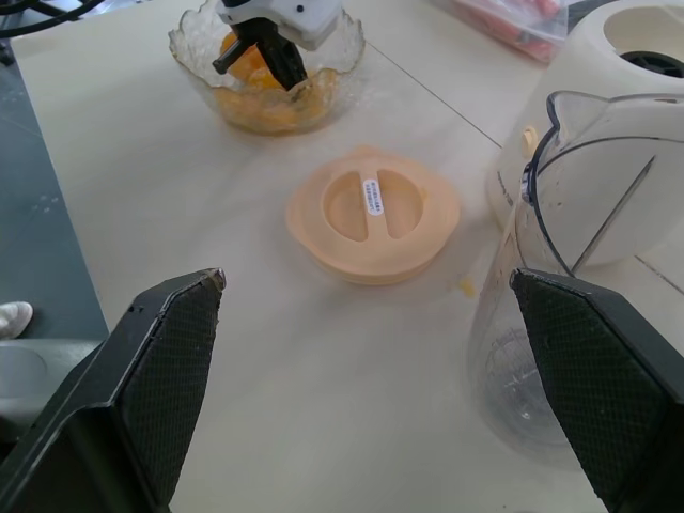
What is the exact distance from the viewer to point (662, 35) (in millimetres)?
269

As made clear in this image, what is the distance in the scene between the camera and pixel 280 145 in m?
0.412

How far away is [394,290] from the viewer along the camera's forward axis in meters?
0.321

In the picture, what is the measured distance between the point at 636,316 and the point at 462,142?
14.68 inches

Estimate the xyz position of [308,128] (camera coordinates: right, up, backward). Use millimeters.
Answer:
(-30, 128, -426)

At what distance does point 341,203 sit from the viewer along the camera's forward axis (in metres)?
0.348

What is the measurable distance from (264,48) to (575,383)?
14.54 inches

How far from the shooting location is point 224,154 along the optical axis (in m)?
0.406

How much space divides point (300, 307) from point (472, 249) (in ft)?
0.476

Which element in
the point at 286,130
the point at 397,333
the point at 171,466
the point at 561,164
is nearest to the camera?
the point at 171,466

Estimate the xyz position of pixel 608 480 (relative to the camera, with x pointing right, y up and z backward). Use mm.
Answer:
(44, -36, -68)

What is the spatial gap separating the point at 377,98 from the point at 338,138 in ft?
0.252

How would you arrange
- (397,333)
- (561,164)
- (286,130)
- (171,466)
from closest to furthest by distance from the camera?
(171,466), (561,164), (397,333), (286,130)

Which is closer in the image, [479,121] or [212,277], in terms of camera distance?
[212,277]

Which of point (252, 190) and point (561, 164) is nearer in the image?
point (561, 164)

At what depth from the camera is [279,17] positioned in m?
0.312

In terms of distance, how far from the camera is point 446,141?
16.42 inches

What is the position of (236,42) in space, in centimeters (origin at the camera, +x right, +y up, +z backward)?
(-8.8, 18.6, -36.6)

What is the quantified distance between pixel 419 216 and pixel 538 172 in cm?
18.1

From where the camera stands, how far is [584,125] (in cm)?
17.1

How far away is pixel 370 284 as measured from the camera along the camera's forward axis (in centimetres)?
32.3

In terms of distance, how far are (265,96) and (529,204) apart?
0.298 m
